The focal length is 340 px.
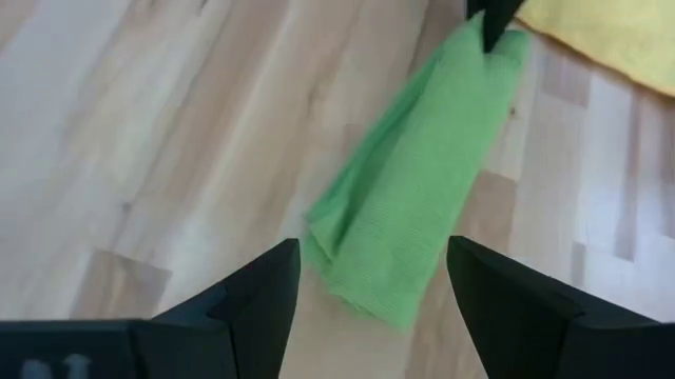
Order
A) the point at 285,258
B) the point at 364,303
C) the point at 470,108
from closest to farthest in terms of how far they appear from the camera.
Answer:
the point at 285,258, the point at 364,303, the point at 470,108

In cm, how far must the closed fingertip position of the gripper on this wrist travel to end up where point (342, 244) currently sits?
6.8

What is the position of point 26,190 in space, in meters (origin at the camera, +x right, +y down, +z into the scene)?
(-0.156, -0.001, 0.168)

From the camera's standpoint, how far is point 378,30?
0.225 m

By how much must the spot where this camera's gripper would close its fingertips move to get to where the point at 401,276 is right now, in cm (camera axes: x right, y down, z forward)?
(2.2, 2.5, 6.9)

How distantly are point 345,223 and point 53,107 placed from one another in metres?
0.167

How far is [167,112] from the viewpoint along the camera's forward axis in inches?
7.43

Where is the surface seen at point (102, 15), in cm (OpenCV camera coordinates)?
(-13.8, -10.3, 19.6)

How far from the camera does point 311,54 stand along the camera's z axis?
0.212 m

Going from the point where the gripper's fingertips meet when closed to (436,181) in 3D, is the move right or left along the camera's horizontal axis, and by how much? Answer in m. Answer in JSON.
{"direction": "right", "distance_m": 0.044}

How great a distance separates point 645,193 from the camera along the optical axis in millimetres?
233

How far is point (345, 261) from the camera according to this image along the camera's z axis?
0.171m

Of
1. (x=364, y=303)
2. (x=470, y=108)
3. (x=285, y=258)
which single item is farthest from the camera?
(x=470, y=108)

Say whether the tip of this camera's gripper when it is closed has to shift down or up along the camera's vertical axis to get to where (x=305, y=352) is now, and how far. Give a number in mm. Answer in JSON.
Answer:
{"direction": "down", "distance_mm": 61}

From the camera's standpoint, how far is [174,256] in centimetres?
17.1

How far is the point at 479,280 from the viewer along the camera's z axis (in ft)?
0.280

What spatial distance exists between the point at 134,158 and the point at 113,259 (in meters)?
0.053

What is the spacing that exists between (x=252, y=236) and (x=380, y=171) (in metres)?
0.077

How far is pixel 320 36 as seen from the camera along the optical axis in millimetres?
216

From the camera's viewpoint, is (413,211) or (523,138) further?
(523,138)

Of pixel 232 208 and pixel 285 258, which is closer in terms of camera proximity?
pixel 285 258

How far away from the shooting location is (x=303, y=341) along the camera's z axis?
0.564ft

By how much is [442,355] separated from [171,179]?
0.173 metres

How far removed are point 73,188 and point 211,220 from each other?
7.0 centimetres

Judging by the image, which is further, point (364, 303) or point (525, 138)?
point (525, 138)

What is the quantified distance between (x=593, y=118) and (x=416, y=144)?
0.147 metres

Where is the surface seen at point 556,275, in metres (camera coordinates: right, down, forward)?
(0.132, 0.051, 0.207)
